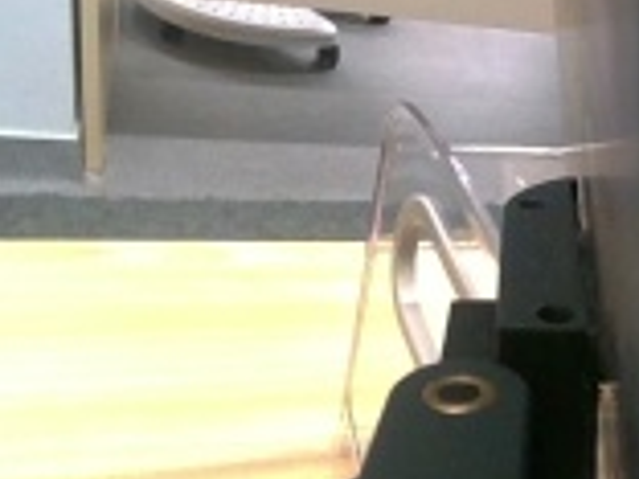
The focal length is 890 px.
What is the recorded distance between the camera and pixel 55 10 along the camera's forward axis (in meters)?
1.391

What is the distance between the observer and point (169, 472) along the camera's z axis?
326 millimetres

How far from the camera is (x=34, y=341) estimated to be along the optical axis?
1.226ft

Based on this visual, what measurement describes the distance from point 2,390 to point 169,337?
0.062m

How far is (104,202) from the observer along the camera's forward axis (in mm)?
1489

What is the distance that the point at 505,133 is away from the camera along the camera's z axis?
73.21 inches

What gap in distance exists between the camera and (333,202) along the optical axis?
61.61 inches

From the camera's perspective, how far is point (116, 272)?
0.414m

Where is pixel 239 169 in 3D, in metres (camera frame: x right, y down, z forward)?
(-0.128, -0.122, 1.621)

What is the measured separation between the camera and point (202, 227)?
146.3 centimetres

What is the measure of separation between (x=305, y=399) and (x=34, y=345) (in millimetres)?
103

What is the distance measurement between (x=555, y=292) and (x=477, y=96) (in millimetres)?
1957

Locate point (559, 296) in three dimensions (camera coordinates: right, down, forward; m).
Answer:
(0.025, 0.006, 0.090)

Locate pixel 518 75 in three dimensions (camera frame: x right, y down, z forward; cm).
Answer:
(48.3, -40.1, 212.0)

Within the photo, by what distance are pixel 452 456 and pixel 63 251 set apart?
0.370 m

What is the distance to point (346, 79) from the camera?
1.974 metres
